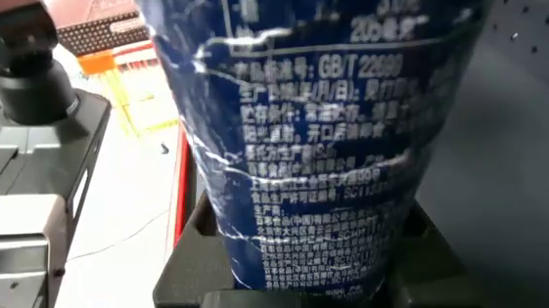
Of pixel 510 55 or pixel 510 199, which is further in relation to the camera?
pixel 510 55

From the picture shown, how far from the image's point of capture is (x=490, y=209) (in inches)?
8.12

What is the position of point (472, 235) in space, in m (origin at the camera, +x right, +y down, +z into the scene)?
(0.122, 0.050, 0.195)

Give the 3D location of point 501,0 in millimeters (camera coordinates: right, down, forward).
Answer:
(222, -151, 305)

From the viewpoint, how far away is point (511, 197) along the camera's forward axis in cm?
21.1

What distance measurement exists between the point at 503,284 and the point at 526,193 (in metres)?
0.074

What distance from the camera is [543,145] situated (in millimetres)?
239

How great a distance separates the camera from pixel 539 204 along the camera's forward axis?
8.05 inches

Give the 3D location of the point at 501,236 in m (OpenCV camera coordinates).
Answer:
(0.139, 0.050, 0.193)

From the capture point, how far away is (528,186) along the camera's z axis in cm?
21.5

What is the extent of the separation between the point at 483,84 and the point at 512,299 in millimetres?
209

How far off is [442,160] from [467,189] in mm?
28

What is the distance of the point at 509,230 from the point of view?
7.69 inches

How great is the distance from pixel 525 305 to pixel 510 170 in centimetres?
9.9

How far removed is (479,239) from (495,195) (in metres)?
0.040

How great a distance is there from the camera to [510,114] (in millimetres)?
267

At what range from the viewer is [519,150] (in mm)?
239

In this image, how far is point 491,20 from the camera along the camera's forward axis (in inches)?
12.68

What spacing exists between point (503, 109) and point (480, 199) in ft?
0.361
